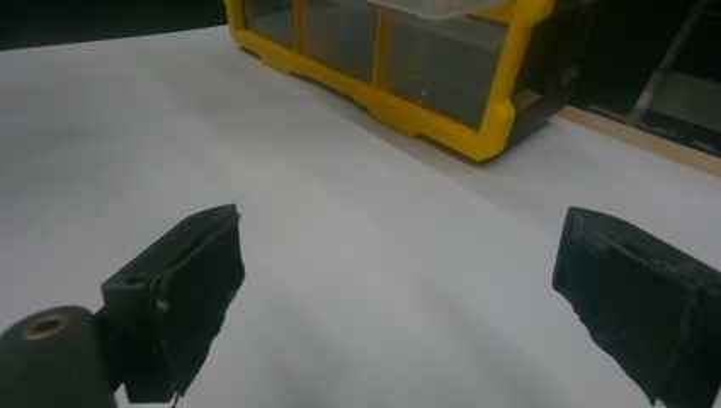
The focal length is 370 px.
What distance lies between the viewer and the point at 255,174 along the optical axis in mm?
277

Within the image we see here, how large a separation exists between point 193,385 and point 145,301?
118mm

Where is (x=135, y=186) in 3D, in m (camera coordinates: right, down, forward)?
(-0.158, -0.012, 0.258)

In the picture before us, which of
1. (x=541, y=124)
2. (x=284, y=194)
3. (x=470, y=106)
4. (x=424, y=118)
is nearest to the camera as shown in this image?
(x=284, y=194)

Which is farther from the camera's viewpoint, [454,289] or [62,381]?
[454,289]

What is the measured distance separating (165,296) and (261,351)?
118 mm

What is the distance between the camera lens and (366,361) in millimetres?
169

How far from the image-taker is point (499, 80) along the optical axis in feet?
0.84

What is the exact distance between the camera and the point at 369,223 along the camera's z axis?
0.24 metres

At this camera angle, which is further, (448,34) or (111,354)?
(448,34)

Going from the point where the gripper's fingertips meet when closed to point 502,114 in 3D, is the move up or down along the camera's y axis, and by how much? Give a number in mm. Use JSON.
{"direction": "up", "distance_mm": 70}

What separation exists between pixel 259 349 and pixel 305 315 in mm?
27

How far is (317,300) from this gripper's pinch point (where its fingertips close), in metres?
0.10

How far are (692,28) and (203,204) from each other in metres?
1.62

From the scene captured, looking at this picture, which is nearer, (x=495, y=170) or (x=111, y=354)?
(x=111, y=354)

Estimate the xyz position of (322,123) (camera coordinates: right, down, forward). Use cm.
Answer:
(-3.5, -7.5, 34.7)

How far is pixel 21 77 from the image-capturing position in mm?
384

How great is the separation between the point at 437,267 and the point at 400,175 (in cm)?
9.4

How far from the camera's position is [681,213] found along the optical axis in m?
0.27

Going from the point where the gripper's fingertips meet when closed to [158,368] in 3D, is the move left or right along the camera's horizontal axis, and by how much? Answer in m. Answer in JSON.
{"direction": "left", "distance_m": 0.044}

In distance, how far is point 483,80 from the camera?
274 mm

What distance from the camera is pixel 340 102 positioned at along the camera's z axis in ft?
1.26

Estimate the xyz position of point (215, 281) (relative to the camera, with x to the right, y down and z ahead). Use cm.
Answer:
(-3.1, 1.7, 7.9)

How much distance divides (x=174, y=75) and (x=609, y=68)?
5.174 ft

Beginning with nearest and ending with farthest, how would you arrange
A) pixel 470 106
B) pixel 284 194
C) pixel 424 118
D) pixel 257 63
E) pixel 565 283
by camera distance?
1. pixel 565 283
2. pixel 284 194
3. pixel 470 106
4. pixel 424 118
5. pixel 257 63

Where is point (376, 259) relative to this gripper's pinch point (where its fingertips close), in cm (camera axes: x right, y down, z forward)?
(0.1, 2.6, 10.6)

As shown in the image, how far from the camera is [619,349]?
0.234 feet
